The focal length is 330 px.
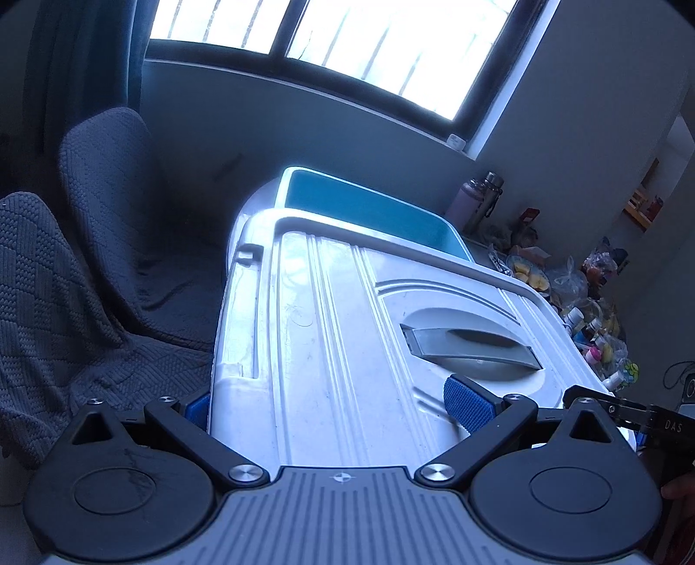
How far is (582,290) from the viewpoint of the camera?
0.961 meters

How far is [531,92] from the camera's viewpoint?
0.803m

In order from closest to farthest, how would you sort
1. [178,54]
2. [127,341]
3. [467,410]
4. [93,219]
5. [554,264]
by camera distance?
[467,410] < [93,219] < [127,341] < [178,54] < [554,264]

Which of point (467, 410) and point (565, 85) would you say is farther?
point (565, 85)

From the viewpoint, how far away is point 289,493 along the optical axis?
2.19 inches

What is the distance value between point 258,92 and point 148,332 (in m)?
0.750

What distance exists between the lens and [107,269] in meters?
0.599

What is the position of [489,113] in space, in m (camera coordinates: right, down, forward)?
(0.510, -0.670, 0.940)

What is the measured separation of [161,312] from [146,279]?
0.445ft

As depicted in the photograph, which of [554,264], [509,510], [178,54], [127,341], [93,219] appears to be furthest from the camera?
[554,264]

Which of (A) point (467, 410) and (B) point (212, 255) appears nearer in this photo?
(A) point (467, 410)

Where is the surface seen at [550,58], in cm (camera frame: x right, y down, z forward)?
(69.2, -82.3, 70.1)

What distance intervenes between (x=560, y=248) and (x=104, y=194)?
65.41 inches

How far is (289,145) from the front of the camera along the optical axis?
0.948 m

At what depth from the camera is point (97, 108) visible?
0.614m

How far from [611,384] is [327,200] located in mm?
868

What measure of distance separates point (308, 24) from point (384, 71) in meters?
0.319

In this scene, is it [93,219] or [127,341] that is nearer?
[93,219]

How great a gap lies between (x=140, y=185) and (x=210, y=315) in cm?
43.0

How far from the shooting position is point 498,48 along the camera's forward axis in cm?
80.5

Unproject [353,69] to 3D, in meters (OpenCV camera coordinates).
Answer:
(0.028, -0.810, 0.930)

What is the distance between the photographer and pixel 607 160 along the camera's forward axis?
3.079ft

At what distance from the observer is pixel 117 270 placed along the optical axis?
0.641 m
